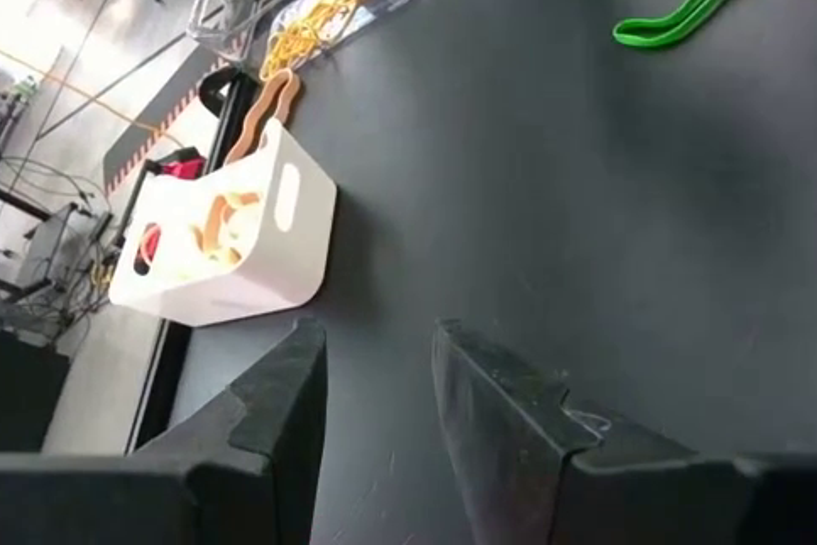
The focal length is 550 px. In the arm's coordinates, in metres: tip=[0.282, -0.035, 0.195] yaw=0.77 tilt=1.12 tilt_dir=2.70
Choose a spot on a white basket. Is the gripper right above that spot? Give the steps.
White basket: at (271, 283)
Spot straight below the gripper: (633, 514)
Gap right in the picture ≈ -0.190 m
Gap up in the picture ≈ 0.175 m
Picture right, in the arm's axes = (cos(yaw), sin(yaw)) = (cos(0.77), sin(0.77)) = (0.718, 0.696)
Picture up, in the arm's axes = (-sin(yaw), cos(yaw)) = (-0.696, 0.718)
Move = gap right × picture right + gap up × picture up = -0.190 × (0.718, 0.696) + 0.175 × (-0.696, 0.718) = (-0.258, -0.007) m
Goal = tip + move = (0.282, -0.035) + (-0.258, -0.007) = (0.024, -0.042) m
Length of the move = √((-0.258)² + (-0.007)²) = 0.258 m
Lined up (within 0.02 m)? 0.258 ≥ 0.02, so no
